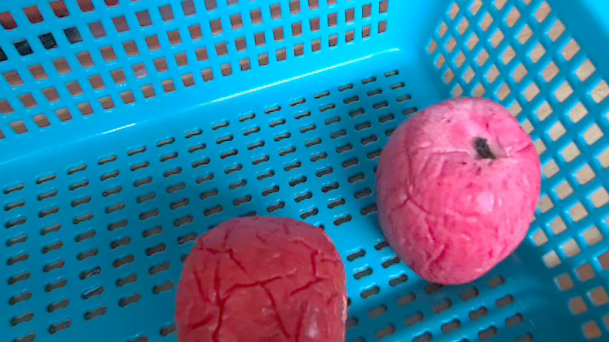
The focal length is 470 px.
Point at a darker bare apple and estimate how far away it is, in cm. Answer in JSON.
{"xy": [259, 311], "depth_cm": 16.2}
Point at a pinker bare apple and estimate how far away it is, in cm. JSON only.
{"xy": [457, 190], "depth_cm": 18.2}
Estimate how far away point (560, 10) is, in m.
0.201
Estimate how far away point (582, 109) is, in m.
0.238
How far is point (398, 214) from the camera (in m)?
0.199
